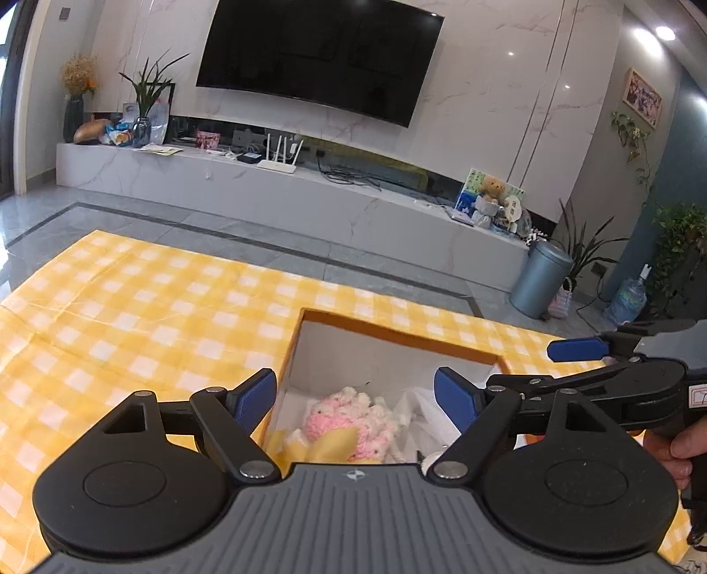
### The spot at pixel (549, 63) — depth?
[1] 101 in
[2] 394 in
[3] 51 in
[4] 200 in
3

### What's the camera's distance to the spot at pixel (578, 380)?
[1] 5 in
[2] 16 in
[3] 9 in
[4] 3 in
1

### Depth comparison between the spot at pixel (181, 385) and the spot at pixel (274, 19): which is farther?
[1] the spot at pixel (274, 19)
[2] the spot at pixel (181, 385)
1

